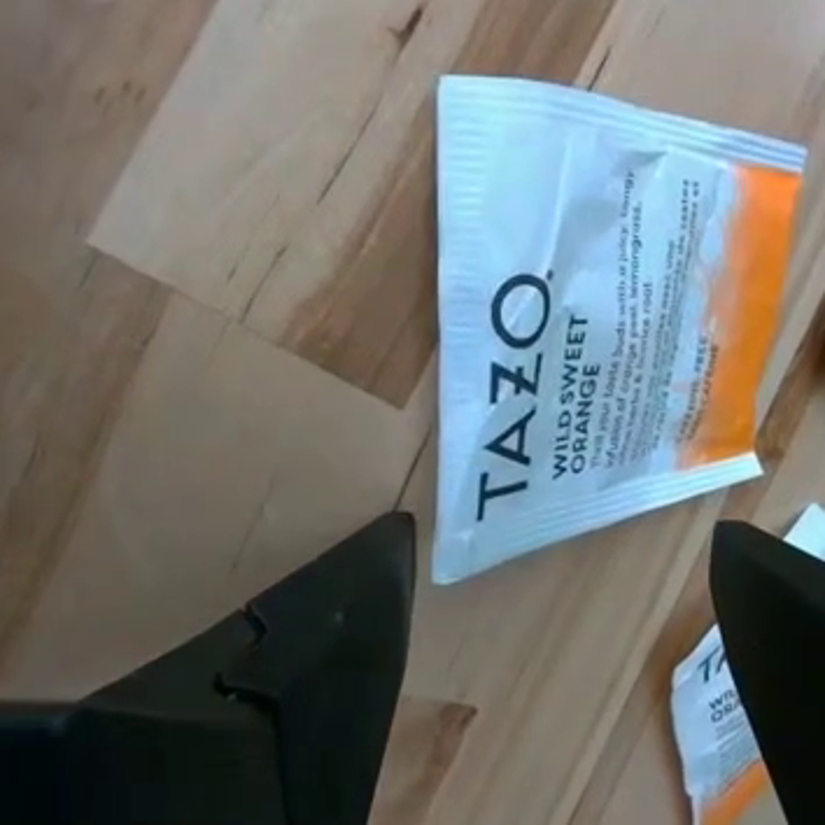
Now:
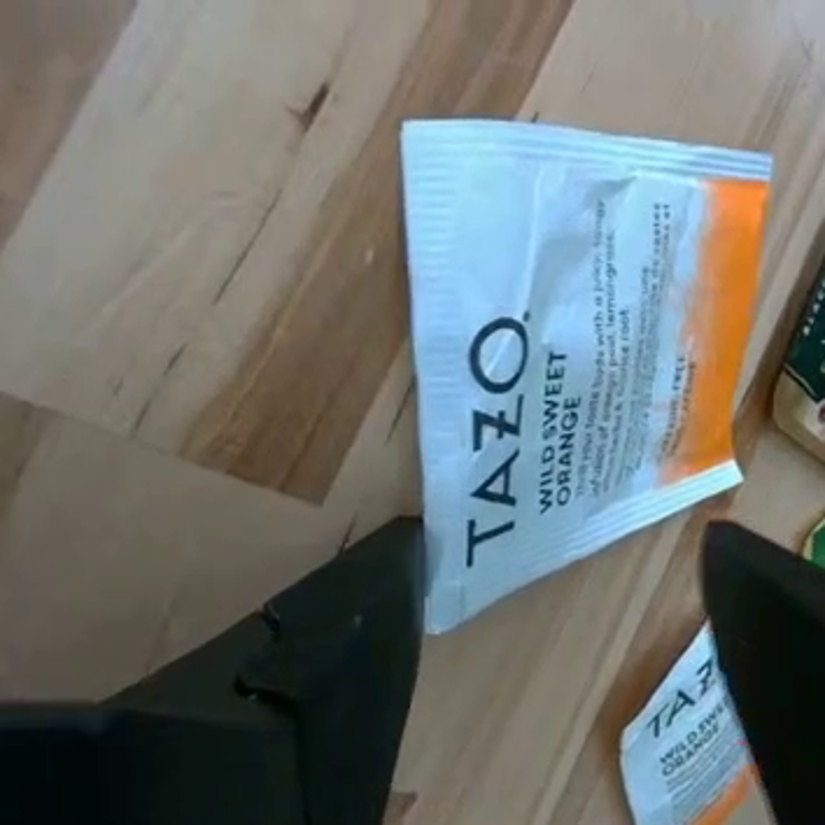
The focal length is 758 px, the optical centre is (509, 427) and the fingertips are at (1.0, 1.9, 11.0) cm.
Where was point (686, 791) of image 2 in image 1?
[733, 741]
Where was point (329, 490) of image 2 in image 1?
[410, 396]
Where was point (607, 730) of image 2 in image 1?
[659, 666]
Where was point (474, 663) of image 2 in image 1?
[528, 590]
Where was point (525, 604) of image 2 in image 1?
[567, 551]
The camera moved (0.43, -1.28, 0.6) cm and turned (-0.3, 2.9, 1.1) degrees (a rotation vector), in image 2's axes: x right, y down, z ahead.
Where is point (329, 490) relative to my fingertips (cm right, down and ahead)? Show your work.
In image 1: (410, 396)
Lens distortion: small
Without the rotation = (410, 396) rotated by (0.3, -2.9, -1.1) degrees = (370, 394)
Parallax in y = 394 - 490 = -96 px
Pixels from centre = 394 - 427 = -33 px
Depth = (focal length * move down - pixels from centre * move ahead) / parallax = (758 * (-1.28) - (-33) * 0.6) / (-96) = (-970.24 - (-19.8)) / (-96) = -950.44 / (-96) = 9.9 cm
Right of the camera = (x - centre x) * depth / focal length = (329 - 509) * 9.9 / 758 = -2.4 cm
Down from the camera = (y - centre y) * depth / focal length = (490 - 427) * 9.9 / 758 = 0.8 cm
From the fingertips = (right, down, depth) - fingertips = (-2.4, 0.8, 9.9) - (1.0, 1.9, 11.0) = (-3.4, -1.1, -1.1) cm
Would closing now pinch that exact spot? maybe
